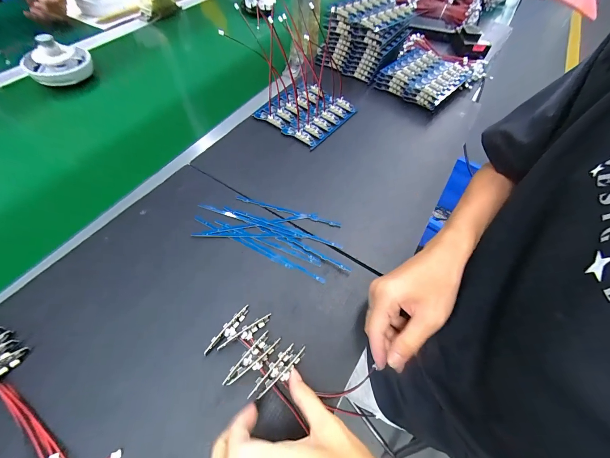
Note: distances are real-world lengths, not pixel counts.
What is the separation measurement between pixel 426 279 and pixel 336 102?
41.1cm

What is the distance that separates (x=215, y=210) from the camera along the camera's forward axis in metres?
0.393

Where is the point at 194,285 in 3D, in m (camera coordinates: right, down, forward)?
(-0.139, 0.071, 0.340)

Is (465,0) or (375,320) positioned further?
(465,0)

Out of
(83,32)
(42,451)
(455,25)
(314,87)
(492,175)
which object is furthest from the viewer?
(455,25)

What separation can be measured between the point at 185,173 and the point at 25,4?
0.548m

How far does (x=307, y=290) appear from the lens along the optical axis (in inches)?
13.07

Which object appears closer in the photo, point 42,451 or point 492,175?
point 42,451

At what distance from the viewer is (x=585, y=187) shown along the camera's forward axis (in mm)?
215

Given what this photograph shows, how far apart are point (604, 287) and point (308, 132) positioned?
419mm

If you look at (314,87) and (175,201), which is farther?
(314,87)

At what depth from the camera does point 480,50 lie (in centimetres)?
66.5

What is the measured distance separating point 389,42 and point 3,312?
739 mm

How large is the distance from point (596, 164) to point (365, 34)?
1.616 ft

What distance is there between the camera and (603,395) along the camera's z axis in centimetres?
18.4

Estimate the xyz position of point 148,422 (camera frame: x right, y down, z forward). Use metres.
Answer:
(-0.149, 0.185, 0.258)

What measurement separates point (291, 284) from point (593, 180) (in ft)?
0.950

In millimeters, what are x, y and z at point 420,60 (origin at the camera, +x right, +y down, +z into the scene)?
(253, -370, 592)

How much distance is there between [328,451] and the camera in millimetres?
195

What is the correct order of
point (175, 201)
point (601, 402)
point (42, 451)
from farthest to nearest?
1. point (175, 201)
2. point (42, 451)
3. point (601, 402)

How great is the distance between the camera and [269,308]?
1.029 feet

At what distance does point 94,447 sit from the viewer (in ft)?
0.797

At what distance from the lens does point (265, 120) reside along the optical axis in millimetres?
497
